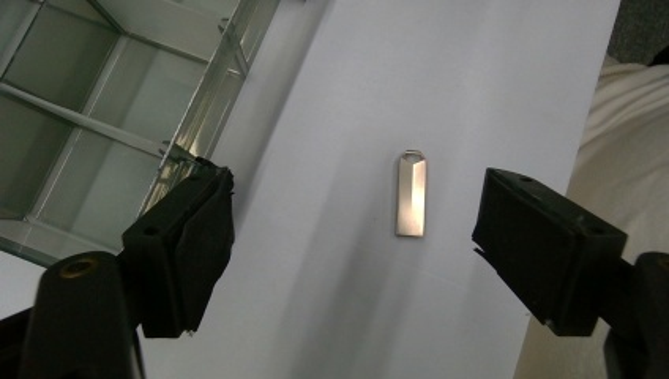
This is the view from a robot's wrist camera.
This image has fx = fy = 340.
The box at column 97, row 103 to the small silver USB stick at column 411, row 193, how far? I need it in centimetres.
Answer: 15.0 centimetres
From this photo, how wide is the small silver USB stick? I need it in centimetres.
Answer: 1.3 centimetres
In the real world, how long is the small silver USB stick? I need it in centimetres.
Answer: 3.8 centimetres
